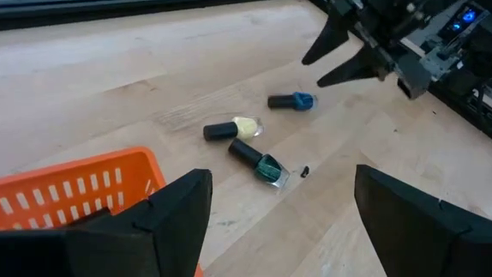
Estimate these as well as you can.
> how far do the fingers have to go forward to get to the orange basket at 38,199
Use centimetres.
~3.6 centimetres.
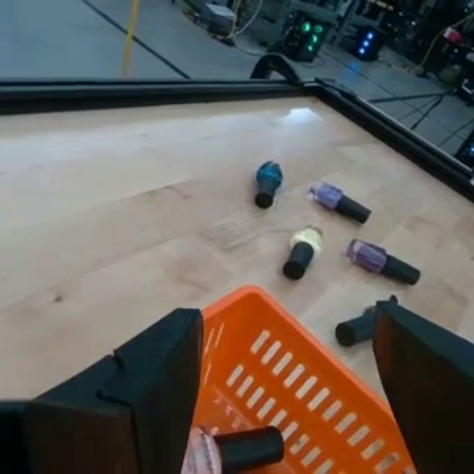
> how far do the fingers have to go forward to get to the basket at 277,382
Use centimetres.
~6.5 centimetres.
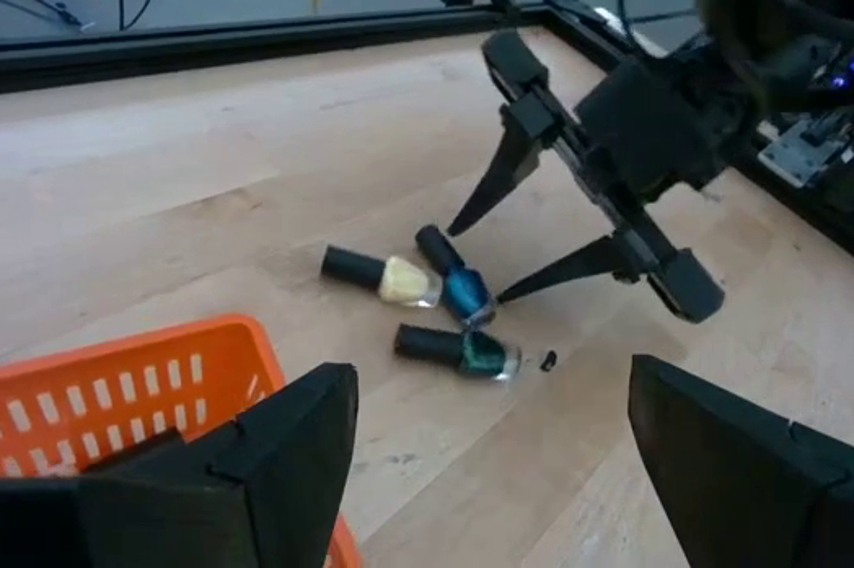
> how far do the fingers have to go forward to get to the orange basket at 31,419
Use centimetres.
~3.6 centimetres.
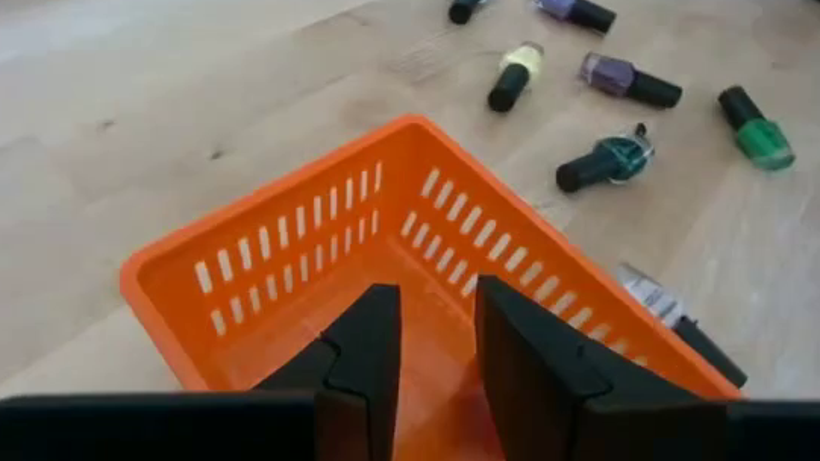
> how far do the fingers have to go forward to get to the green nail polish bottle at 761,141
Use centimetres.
~19.6 centimetres.
